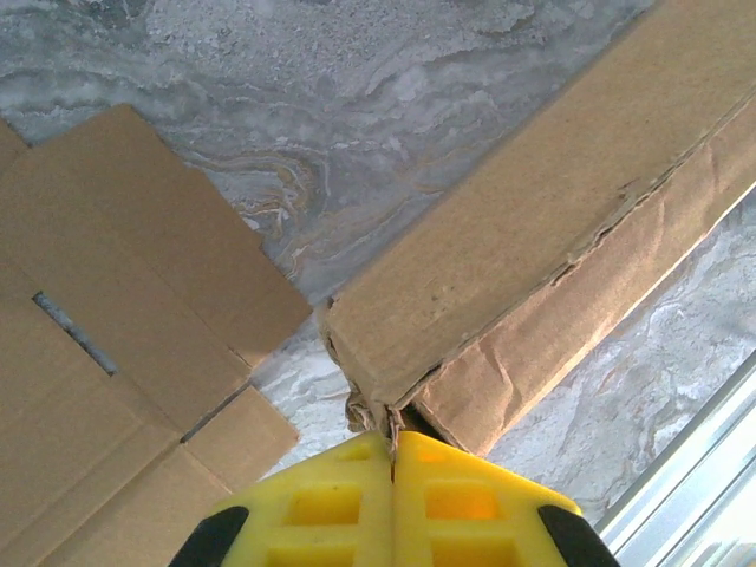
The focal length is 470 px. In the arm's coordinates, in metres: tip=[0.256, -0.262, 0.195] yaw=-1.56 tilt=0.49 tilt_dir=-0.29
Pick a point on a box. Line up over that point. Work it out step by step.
Box: pixel (124, 251)
Where the gripper would land: (343, 350)
Offset right in the image ~ -0.119 m
Offset up in the image ~ 0.057 m
Image right, in the arm's axes = (cos(yaw), sin(yaw)) = (cos(-1.56), sin(-1.56)) = (0.011, -1.000)
Image up, in the arm's axes = (-sin(yaw), cos(yaw)) = (1.000, 0.011)
Move = offset right * image right + offset up * image up = -0.119 * (0.011, -1.000) + 0.057 * (1.000, 0.011) = (0.056, 0.120) m
Target = tip + move = (0.256, -0.262) + (0.056, 0.120) = (0.312, -0.142) m
Length of the move = sqrt(0.056**2 + 0.120**2) = 0.132 m
Lined up already (within 0.02 m)? 0.132 >= 0.02, so no
